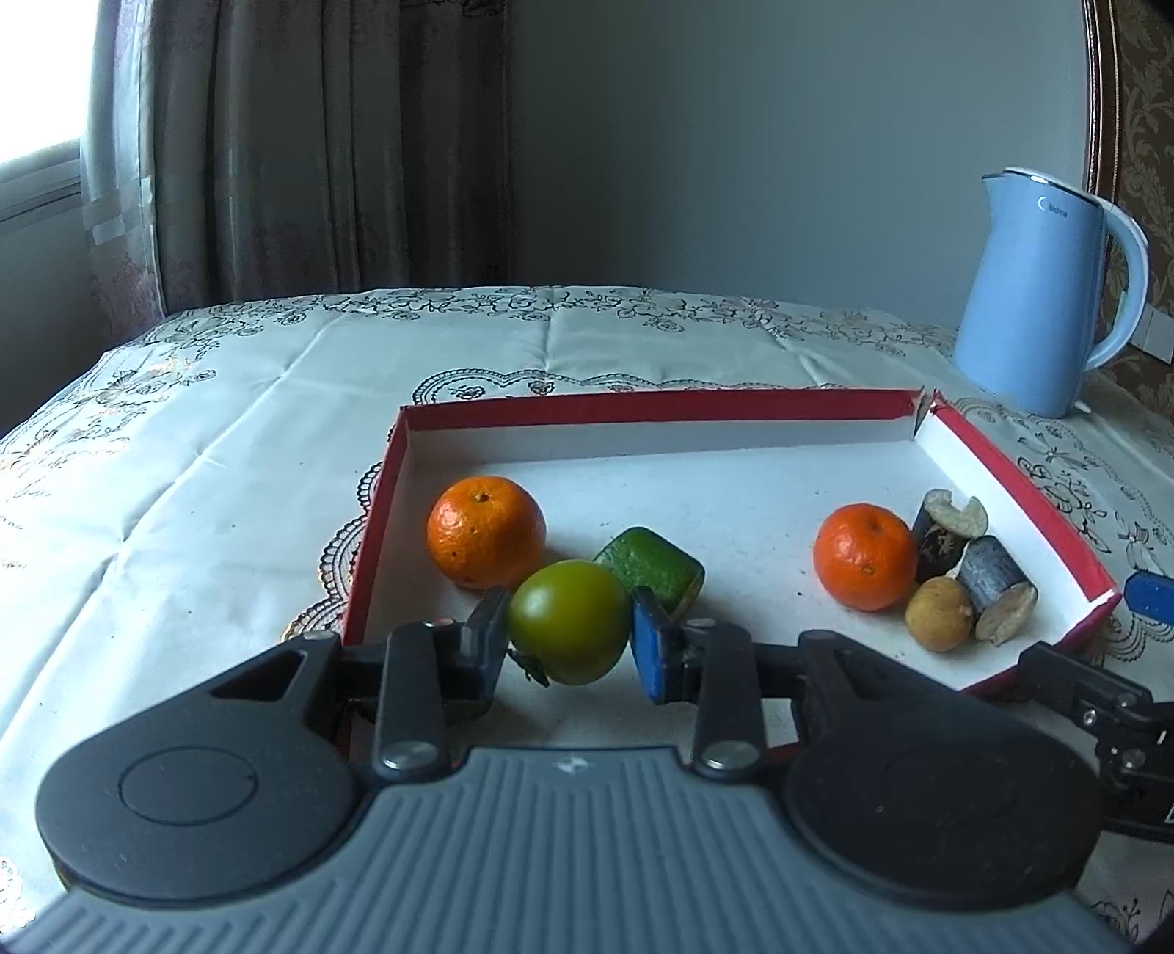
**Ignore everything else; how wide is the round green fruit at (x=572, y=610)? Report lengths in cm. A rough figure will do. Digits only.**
3

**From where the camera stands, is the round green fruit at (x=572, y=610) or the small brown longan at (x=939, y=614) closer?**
round green fruit

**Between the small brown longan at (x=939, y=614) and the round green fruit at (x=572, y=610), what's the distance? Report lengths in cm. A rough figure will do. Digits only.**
14

